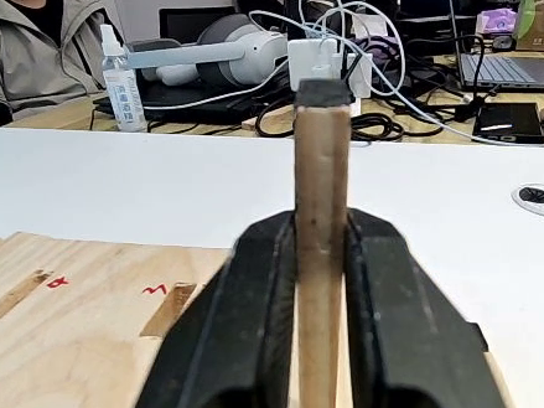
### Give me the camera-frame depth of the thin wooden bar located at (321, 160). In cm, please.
About 8 cm

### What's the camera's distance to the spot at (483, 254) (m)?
About 0.24 m

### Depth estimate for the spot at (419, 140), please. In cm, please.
About 46 cm

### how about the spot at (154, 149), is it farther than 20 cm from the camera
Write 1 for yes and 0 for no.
1

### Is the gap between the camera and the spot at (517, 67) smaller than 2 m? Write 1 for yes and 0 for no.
1

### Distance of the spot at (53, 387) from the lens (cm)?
About 17 cm

